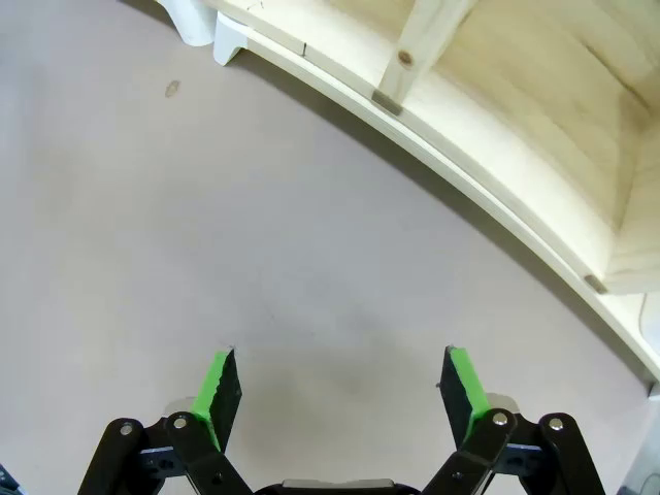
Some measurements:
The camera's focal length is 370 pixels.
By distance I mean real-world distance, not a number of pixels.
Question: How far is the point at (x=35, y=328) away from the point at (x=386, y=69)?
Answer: Roughly 30.9 centimeters in a straight line.

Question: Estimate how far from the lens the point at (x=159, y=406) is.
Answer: I'd say 22.7 centimeters.

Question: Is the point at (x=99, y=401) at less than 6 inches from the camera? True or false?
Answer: false

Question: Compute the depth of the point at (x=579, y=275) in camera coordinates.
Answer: 22.4 centimeters.

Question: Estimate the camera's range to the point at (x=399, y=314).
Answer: The camera is 25.8 centimeters from the point at (x=399, y=314).

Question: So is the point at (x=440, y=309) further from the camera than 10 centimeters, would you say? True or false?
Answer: true

